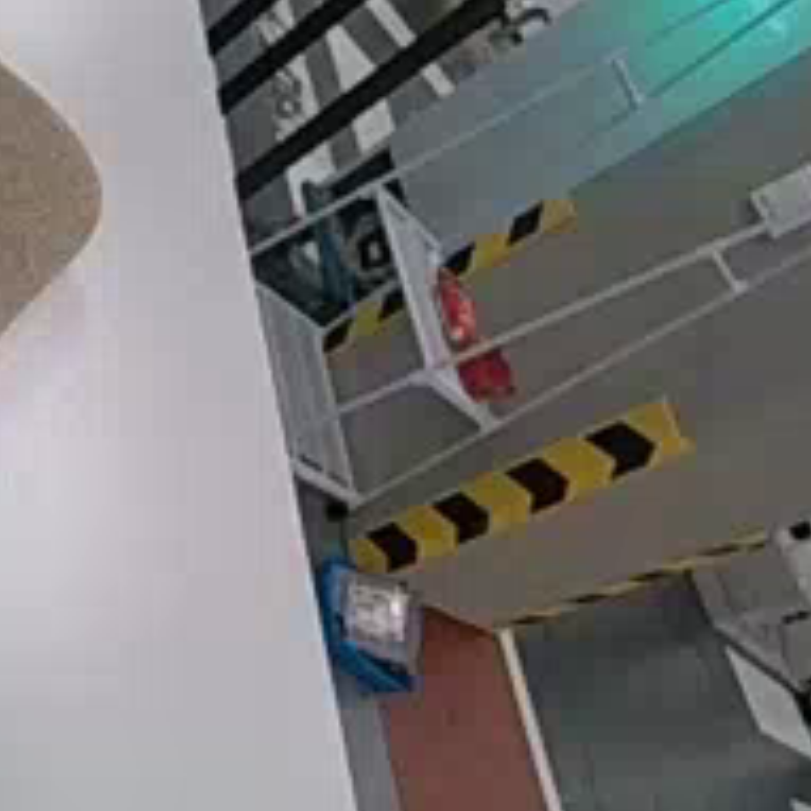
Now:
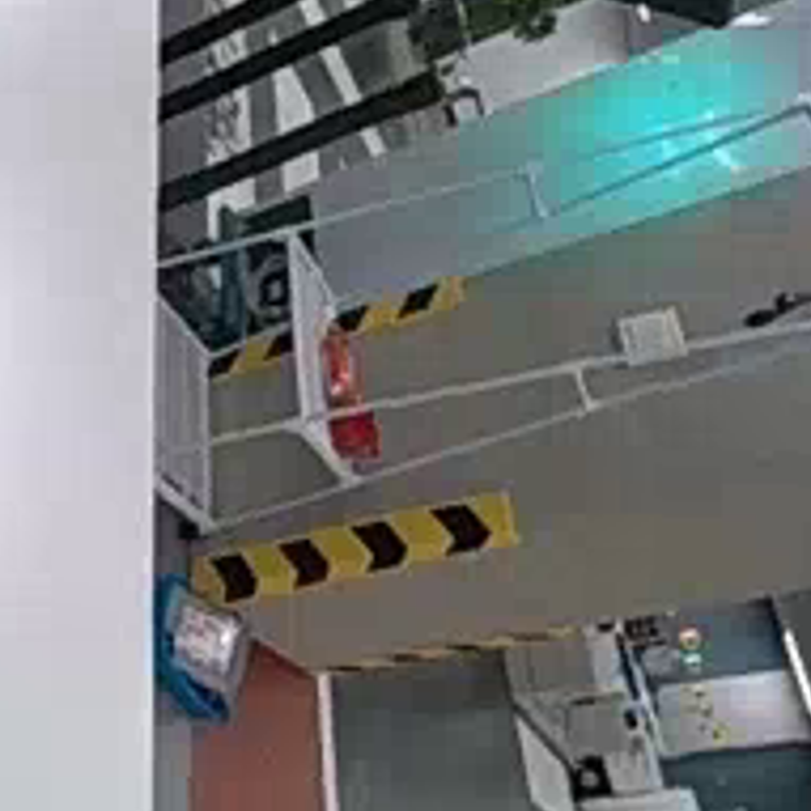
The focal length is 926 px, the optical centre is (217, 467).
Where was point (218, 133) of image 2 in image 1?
[285, 113]
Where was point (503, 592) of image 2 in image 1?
[682, 506]
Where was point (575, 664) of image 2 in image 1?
[777, 578]
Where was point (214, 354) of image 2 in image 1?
[326, 328]
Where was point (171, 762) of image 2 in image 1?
[365, 742]
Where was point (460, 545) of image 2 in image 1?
[625, 466]
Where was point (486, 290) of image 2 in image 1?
[596, 197]
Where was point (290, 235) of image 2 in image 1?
[377, 189]
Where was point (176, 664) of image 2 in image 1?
[351, 644]
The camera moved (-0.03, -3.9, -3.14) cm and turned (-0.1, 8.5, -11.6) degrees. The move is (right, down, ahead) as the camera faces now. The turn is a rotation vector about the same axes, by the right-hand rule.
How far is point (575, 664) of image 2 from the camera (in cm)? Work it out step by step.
Same point in image 1: (777, 578)
Lens distortion: small
Without the rotation = (777, 578) rotated by (0.1, -8.5, 11.6) degrees = (574, 658)
Parallax in y = 658 − 664 = -6 px, too small to triangulate
Estimated depth ≈ 659.1 cm
